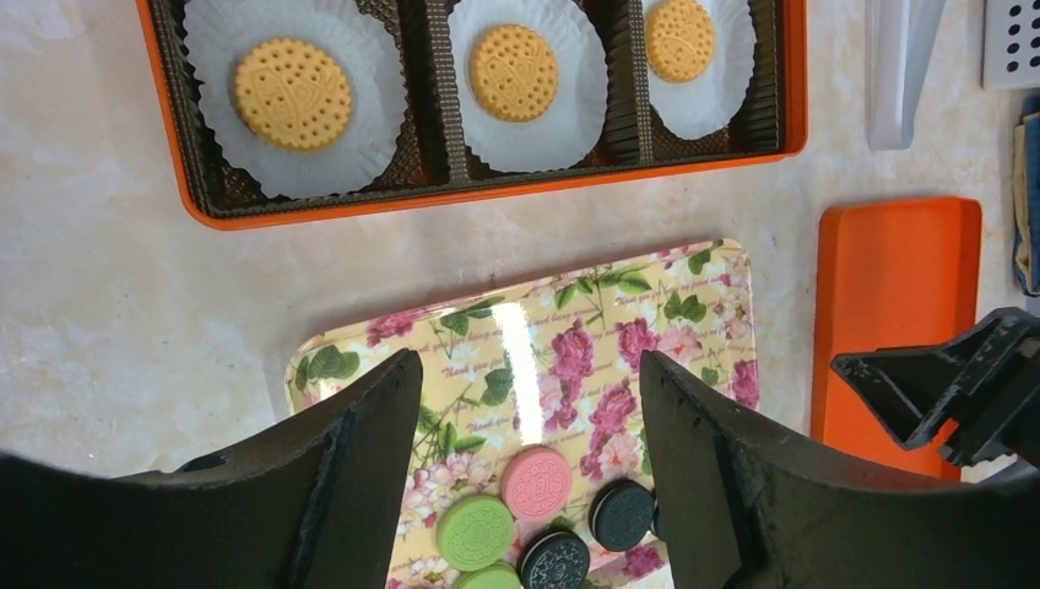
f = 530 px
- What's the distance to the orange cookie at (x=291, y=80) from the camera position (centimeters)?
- 23.0 cm.
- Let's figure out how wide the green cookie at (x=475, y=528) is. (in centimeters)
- 4.3 cm.
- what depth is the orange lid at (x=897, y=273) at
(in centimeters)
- 46.0 cm.
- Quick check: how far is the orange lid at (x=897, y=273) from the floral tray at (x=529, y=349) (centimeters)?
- 35.9 cm.
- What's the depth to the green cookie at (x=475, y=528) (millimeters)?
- 299 mm.
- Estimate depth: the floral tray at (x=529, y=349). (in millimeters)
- 310 mm.
